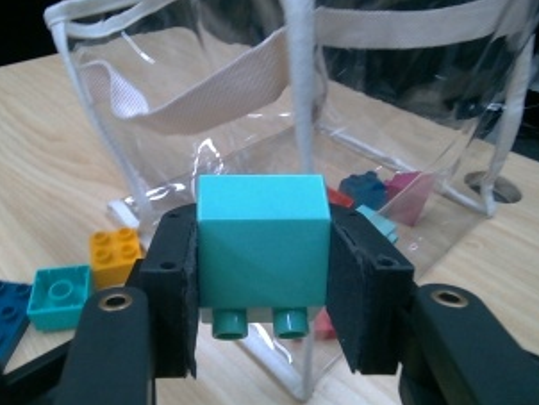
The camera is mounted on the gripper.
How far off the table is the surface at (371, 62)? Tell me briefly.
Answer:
Its height is 10.0cm.
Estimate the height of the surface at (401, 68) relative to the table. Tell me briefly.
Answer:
It's 9.8cm up.
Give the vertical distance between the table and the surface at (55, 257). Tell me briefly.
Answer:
It's 0.0cm up.
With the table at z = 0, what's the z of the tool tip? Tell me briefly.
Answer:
The tips are 13.3cm up.
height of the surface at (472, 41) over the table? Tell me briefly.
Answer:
Its height is 13.1cm.
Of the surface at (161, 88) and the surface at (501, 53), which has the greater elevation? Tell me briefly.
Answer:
It's the surface at (501, 53).
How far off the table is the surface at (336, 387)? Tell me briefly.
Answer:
It's 0.0cm up.
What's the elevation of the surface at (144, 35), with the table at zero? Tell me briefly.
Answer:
It's 13.4cm up.
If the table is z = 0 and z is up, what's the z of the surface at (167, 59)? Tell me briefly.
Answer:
Its height is 12.2cm.
